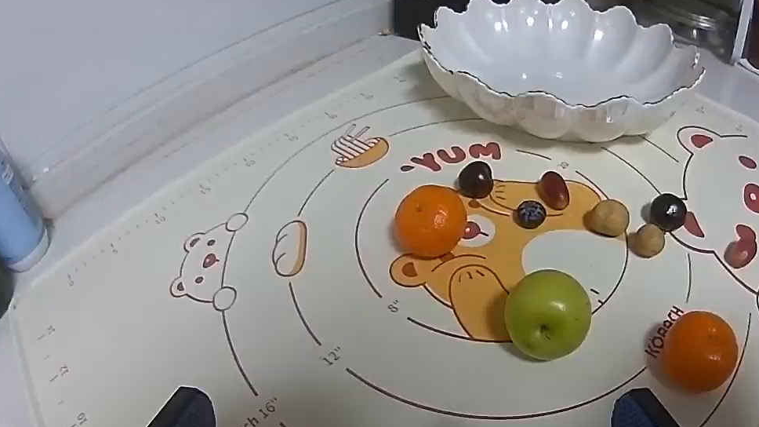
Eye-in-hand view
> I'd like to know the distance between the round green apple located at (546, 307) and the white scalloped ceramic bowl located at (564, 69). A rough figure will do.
367mm
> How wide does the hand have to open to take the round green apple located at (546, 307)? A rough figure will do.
48mm
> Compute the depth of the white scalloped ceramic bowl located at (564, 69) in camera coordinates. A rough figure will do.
503mm
